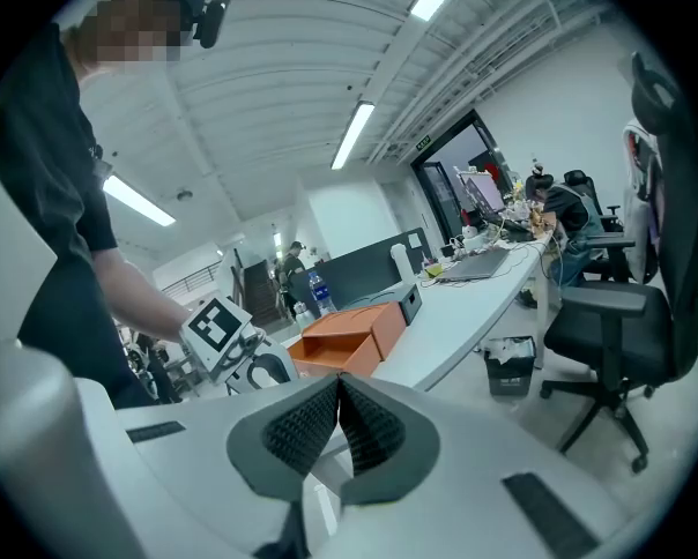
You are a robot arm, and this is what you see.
Which would the camera see as farther away: the spot at pixel (399, 251) or the spot at pixel (448, 226)? Answer in a sentence. Answer: Between the spot at pixel (448, 226) and the spot at pixel (399, 251), the one that lies farther from the camera is the spot at pixel (448, 226).
the depth at the spot at pixel (346, 171)? Answer in a sentence. Answer: The camera sees the spot at pixel (346, 171) at a depth of 285 centimeters.
Does the spot at pixel (322, 157) appear deeper in the image than the spot at pixel (372, 298)? Answer yes or no. Answer: Yes
I'd like the distance from the camera to the spot at pixel (458, 285). Answer in a sentence. Answer: The depth of the spot at pixel (458, 285) is 55 centimeters.
How much distance separates the camera from the spot at pixel (372, 232)? Answer in a sentence. Answer: The spot at pixel (372, 232) lies at roughly 296 centimeters from the camera.
What is the direct line distance between the spot at pixel (399, 251) and the spot at pixel (372, 298)? Reply in plain English. Answer: Straight-line distance, the spot at pixel (399, 251) to the spot at pixel (372, 298): 38 centimeters.
